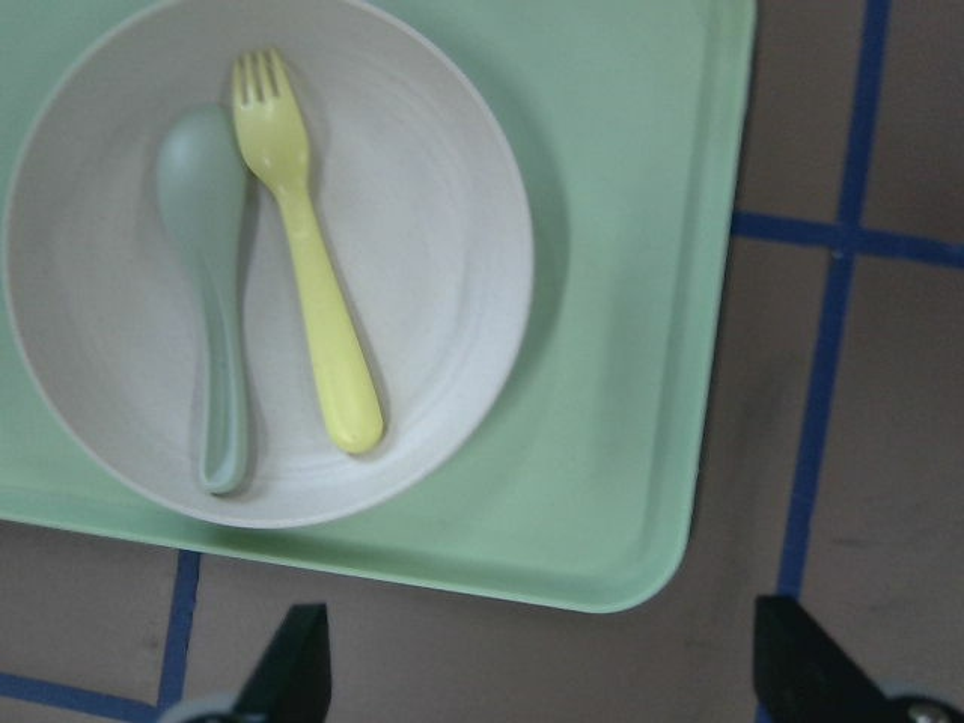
hand lateral shift for the fork at column 317, row 302: Left: 8 centimeters.
Aim at the fork at column 317, row 302 image vertical direction: Up.
TCP to the fork at column 317, row 302 along tool axis: 12 centimeters.
